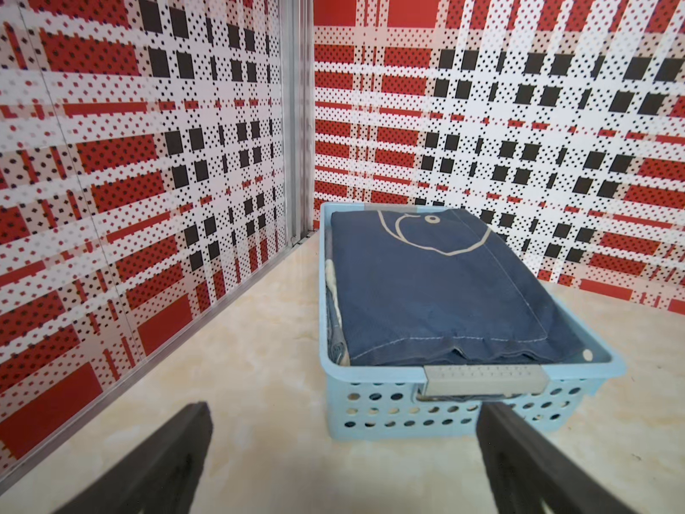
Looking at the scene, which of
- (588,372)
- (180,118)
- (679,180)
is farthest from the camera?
(679,180)

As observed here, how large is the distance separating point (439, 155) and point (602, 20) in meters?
0.221

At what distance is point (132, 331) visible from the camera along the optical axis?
0.309 meters

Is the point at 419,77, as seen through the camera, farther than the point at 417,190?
No

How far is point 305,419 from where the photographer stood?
23.5cm

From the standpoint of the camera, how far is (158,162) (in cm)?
29.3

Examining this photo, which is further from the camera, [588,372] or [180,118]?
[180,118]

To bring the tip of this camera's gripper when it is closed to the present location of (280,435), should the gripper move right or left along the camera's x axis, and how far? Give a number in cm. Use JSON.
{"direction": "left", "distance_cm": 4.8}

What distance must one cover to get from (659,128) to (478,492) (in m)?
0.452

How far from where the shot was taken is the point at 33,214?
0.697 ft

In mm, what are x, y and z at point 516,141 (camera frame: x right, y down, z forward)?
(251, -156, 414)

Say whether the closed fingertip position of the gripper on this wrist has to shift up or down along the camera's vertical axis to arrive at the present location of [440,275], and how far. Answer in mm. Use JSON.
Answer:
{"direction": "up", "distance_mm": 32}

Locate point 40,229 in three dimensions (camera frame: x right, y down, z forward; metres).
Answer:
(-0.229, -0.019, 0.218)

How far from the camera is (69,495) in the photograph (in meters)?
0.183

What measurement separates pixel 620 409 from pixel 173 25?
53.7cm

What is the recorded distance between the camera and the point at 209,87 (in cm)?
33.1

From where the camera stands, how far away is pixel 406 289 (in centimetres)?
26.7

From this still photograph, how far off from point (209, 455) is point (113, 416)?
0.285ft

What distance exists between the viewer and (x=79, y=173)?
233 millimetres

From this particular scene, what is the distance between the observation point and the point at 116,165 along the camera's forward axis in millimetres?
258

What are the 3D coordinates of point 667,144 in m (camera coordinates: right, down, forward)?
(0.407, -0.132, 0.358)

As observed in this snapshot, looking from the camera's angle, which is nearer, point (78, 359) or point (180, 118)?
point (78, 359)

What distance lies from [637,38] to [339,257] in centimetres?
41.4

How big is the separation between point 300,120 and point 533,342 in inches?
16.77

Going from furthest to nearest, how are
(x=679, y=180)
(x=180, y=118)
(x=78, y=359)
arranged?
(x=679, y=180) → (x=180, y=118) → (x=78, y=359)

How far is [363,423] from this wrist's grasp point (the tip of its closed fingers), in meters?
0.131

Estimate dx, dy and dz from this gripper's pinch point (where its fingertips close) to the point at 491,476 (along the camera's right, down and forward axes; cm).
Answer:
(4.5, 1.2, -0.8)
